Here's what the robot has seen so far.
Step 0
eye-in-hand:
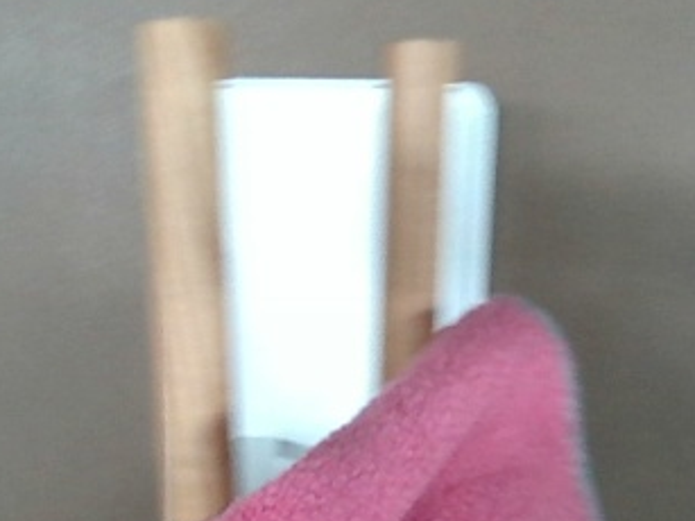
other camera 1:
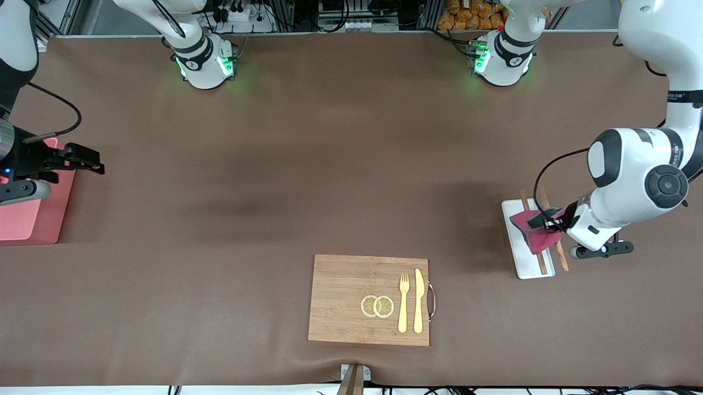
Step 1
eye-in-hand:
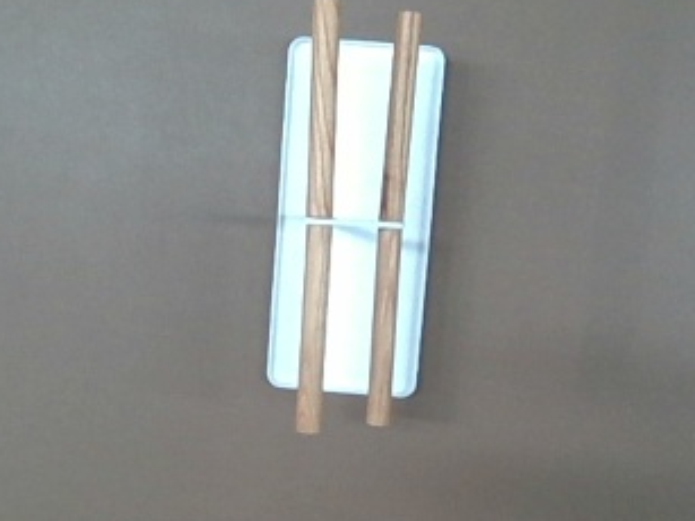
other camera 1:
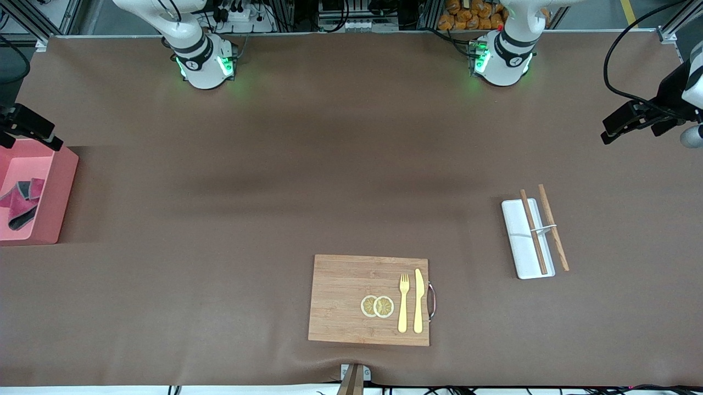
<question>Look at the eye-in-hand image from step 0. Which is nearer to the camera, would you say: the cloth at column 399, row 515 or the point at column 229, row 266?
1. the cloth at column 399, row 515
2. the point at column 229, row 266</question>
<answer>1</answer>
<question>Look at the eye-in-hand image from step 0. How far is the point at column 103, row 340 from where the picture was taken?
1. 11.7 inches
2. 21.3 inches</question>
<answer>1</answer>
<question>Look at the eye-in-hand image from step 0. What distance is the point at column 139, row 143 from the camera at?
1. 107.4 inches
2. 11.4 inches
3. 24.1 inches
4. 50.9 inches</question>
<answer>2</answer>
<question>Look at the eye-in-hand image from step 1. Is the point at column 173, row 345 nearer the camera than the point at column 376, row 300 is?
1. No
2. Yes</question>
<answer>1</answer>
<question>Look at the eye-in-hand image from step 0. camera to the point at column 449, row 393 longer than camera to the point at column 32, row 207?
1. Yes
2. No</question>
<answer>2</answer>
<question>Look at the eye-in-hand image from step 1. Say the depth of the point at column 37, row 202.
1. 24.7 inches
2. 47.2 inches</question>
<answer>1</answer>
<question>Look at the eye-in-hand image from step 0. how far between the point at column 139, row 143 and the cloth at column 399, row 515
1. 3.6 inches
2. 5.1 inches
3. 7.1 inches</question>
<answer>3</answer>
